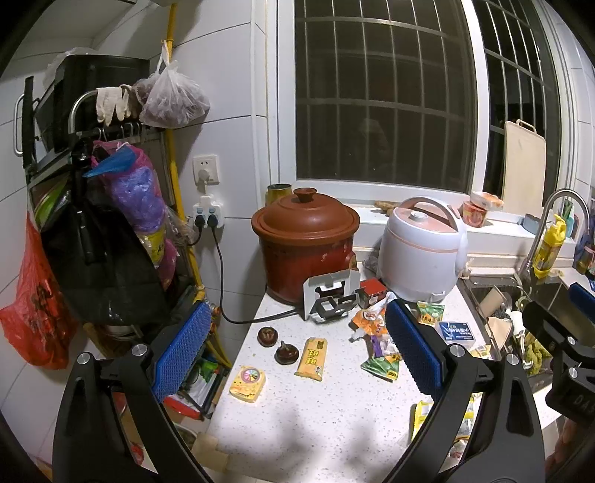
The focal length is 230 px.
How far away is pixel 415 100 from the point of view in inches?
25.17

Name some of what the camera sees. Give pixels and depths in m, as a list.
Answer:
- small yellow pack (247, 379): 0.317 m
- yellow bar wrapper (311, 353): 0.371 m

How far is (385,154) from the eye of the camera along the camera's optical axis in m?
0.716

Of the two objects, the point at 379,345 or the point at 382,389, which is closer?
the point at 382,389

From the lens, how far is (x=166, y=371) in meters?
0.062

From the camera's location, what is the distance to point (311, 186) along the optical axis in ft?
2.327

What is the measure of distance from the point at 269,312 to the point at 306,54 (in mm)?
868

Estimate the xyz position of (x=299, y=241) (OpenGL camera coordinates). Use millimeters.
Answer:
(1, 1, -402)

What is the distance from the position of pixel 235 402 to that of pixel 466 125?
102.7cm

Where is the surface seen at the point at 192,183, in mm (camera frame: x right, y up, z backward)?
(-333, 182, -641)

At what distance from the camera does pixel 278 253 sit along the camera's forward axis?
1.454 ft

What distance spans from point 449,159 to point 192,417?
155.2cm

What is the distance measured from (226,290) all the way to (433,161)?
2.944 ft

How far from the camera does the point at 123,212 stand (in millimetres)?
323

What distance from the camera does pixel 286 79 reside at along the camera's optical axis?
0.554m

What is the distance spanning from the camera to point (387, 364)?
0.328m

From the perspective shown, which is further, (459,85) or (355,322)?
(459,85)
